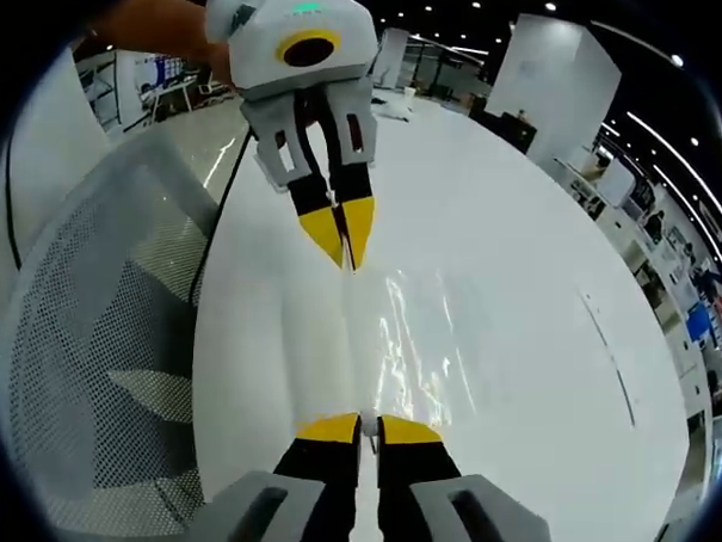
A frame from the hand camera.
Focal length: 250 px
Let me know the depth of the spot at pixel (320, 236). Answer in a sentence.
Looking through the camera, the spot at pixel (320, 236) is about 0.16 metres away.
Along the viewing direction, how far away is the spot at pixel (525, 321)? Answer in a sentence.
From the lens, the spot at pixel (525, 321) is about 0.27 metres away.
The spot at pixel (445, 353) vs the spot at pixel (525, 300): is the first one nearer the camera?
Yes.
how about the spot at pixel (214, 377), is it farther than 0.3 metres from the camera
No.
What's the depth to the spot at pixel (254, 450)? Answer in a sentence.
The distance from the camera to the spot at pixel (254, 450) is 0.14 metres.
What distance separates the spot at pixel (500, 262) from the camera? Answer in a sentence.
The depth of the spot at pixel (500, 262) is 0.33 metres.
